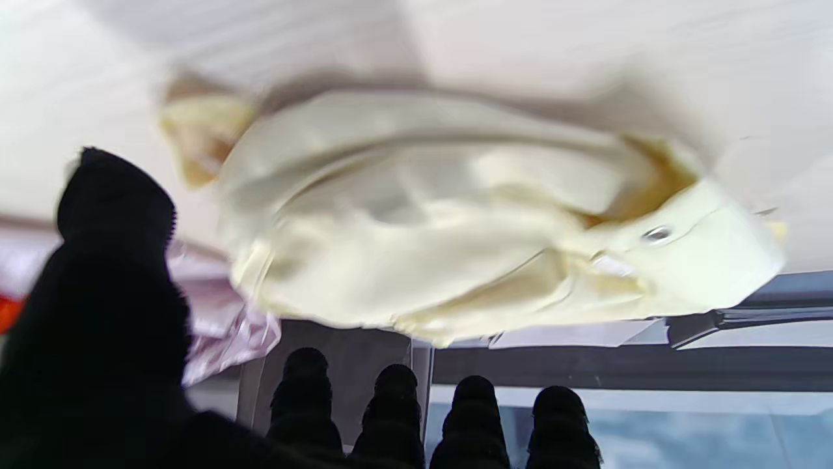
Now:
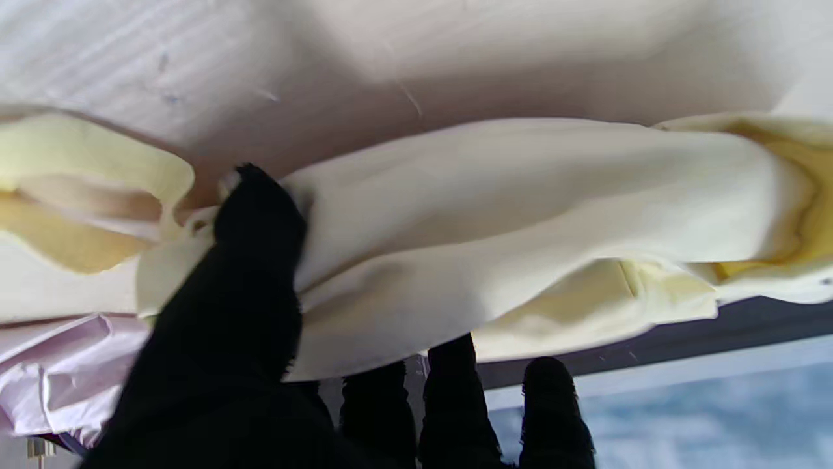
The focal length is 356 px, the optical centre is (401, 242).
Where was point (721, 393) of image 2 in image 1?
[667, 426]
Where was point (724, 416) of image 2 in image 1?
[666, 446]
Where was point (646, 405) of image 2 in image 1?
[601, 424]
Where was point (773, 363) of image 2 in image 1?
[717, 409]
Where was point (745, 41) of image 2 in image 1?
[692, 133]
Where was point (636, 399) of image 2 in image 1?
[593, 418]
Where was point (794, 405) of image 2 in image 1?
[728, 448]
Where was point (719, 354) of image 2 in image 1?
[673, 392]
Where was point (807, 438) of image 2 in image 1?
out of view
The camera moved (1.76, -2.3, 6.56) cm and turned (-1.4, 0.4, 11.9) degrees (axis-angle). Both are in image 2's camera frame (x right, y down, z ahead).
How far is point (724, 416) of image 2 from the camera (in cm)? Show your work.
In image 1: (666, 446)
Lens distortion: small
Corrected for the turn = (666, 446) rotated by (1.4, -0.4, -11.9) degrees = (694, 376)
Shift in y = 376 - 416 = -40 px
Pixels from centre = 376 - 242 = 134 px
Depth = (focal length * move down - pixels from centre * move ahead) / shift = (356 * (-2.3) - 134 * 6.56) / (-40) = (-818.8 - 879.04) / (-40) = -1697.84 / (-40) = 42.4 cm
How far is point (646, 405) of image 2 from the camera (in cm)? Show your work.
In image 1: (601, 424)
Lens distortion: small
Corrected for the turn = (601, 424) rotated by (1.4, -0.4, -11.9) degrees = (627, 369)
Shift in y = 369 - 405 = -36 px
Pixels from centre = 369 - 242 = 127 px
Depth = (focal length * move down - pixels from centre * move ahead) / shift = (356 * (-2.3) - 127 * 6.56) / (-36) = (-818.8 - 833.12) / (-36) = -1651.92 / (-36) = 45.9 cm
